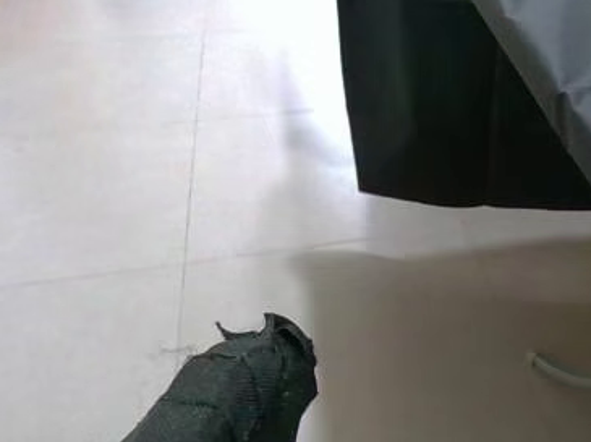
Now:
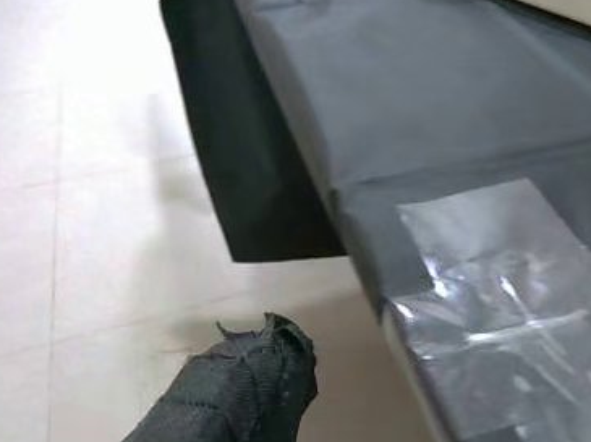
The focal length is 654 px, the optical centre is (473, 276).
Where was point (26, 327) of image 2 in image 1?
[163, 247]
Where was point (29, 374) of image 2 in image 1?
[164, 289]
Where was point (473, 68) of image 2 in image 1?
out of view
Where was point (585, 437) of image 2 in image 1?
out of view
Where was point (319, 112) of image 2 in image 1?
[534, 31]
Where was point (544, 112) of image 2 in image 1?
out of view
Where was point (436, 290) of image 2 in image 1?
out of view
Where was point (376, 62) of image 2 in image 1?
out of view
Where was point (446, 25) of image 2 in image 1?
out of view
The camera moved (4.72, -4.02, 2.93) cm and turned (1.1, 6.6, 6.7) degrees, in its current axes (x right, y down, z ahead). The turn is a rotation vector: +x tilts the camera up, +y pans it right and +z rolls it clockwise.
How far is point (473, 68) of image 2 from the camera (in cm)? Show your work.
Match in image 1: out of view, so can't triangulate
Depth: about 32.2 cm
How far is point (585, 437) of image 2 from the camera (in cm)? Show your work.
Match in image 1: out of view, so can't triangulate
Depth: about 15.7 cm
